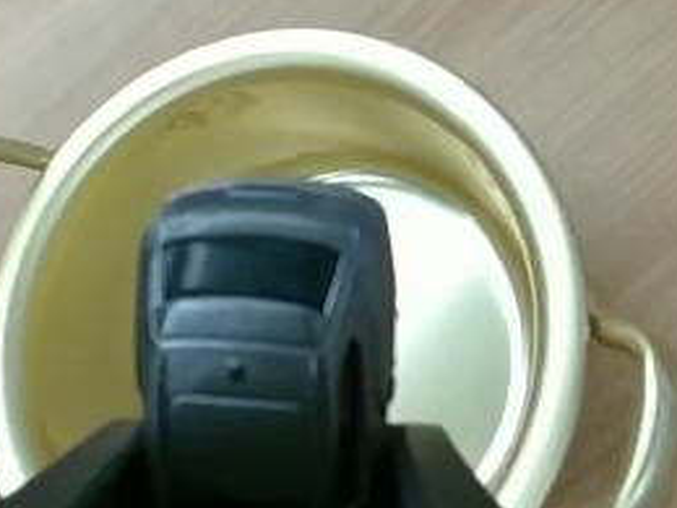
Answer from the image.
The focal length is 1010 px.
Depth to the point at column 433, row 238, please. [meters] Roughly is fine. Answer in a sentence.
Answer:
It's about 0.32 m away.
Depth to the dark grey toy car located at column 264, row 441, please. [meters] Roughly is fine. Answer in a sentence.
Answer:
It's about 0.10 m away.
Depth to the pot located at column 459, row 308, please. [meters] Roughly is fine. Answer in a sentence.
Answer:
It's about 0.32 m away.
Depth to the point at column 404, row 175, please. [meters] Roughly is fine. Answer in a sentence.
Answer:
It's about 0.32 m away.
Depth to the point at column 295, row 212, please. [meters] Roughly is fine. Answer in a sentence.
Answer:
It's about 0.11 m away.
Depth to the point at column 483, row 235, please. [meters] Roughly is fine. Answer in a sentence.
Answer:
It's about 0.32 m away.
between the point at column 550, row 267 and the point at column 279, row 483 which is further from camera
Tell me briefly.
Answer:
the point at column 550, row 267
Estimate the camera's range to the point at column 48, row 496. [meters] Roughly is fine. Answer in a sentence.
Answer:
That's 0.10 m.
